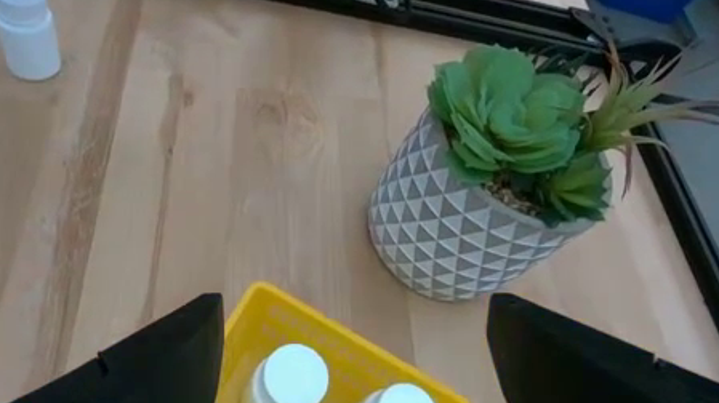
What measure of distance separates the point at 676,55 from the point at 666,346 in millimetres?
372

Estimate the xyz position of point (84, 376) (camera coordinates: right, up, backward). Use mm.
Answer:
(-37, -23, -64)

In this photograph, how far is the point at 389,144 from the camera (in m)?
0.483

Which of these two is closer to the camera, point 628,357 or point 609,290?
point 628,357

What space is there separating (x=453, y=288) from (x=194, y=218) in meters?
0.197

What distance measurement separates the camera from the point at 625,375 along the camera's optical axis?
0.232 feet

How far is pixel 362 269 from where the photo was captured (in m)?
0.401

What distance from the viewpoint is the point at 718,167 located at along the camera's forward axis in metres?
2.199

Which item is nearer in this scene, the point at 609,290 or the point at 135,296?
the point at 135,296

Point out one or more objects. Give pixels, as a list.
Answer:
- basket (329,347)

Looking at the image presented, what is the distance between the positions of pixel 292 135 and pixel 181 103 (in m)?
0.098

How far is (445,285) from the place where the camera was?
38.0 centimetres

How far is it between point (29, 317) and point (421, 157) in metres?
0.268

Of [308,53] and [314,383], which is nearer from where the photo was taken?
[314,383]

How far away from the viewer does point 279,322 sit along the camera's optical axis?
1.086 feet

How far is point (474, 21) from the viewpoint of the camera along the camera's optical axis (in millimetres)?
609

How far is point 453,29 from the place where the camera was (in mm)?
599

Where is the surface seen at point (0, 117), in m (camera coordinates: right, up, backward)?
(-0.270, 0.064, -0.364)
